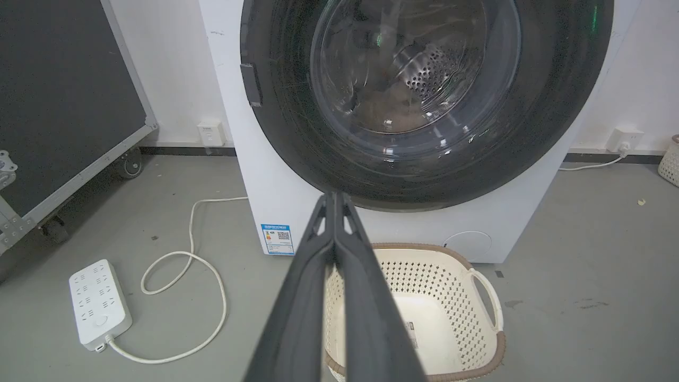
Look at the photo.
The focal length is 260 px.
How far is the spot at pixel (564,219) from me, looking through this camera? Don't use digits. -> Eighty-one centimetres
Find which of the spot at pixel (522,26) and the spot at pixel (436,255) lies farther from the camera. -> The spot at pixel (436,255)
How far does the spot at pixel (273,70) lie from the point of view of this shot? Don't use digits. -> Thirty-eight centimetres
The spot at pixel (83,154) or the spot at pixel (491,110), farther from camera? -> The spot at pixel (83,154)
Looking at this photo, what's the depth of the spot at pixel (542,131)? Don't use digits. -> Thirty-eight centimetres
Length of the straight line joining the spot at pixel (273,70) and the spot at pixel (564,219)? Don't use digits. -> Ninety-six centimetres
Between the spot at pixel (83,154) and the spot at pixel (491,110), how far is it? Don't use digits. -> One hundred thirteen centimetres
